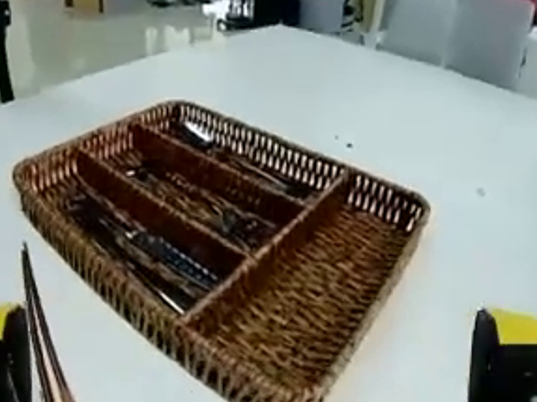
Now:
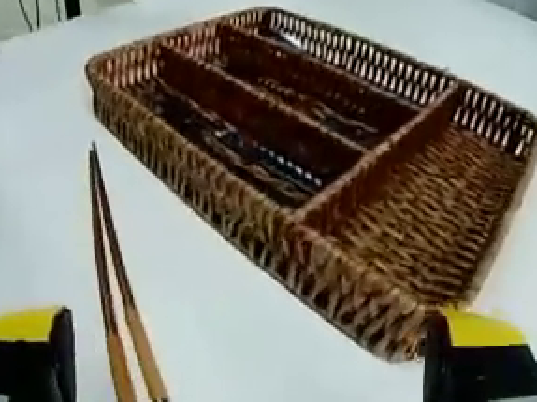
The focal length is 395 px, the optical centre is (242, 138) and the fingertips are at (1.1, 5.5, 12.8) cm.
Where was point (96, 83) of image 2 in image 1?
[22, 190]
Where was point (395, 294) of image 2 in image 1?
[259, 381]
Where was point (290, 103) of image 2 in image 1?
[190, 204]
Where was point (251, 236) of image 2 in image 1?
[153, 330]
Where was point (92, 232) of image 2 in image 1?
[28, 325]
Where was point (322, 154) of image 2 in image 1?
[213, 255]
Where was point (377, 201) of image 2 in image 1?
[265, 291]
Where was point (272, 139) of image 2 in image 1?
[175, 237]
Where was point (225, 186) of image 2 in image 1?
[128, 292]
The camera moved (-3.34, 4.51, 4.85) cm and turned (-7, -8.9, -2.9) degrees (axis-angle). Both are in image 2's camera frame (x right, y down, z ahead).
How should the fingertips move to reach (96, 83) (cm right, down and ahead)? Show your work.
Match in image 1: (22, 190)
Lens distortion: too large to triangulate
Depth by eye: about 32.1 cm
Right of the camera: about -12.6 cm
Down from the camera: about -4.7 cm
Offset = (right, down, depth) - fingertips = (-12.6, -4.7, 32.1) - (1.1, 5.5, 12.8) = (-13.7, -10.2, 19.3) cm
Is that point where the fingertips would close? no
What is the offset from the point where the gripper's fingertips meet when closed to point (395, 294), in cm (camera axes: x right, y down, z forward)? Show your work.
Match in image 1: (259, 381)
Lens distortion: too large to triangulate
Depth by eye: about 15.4 cm
Right of the camera: about 6.7 cm
Down from the camera: about 6.9 cm
Offset = (right, down, depth) - fingertips = (6.7, 6.9, 15.4) - (1.1, 5.5, 12.8) = (5.6, 1.4, 2.6) cm
Is that point where the fingertips would close? no
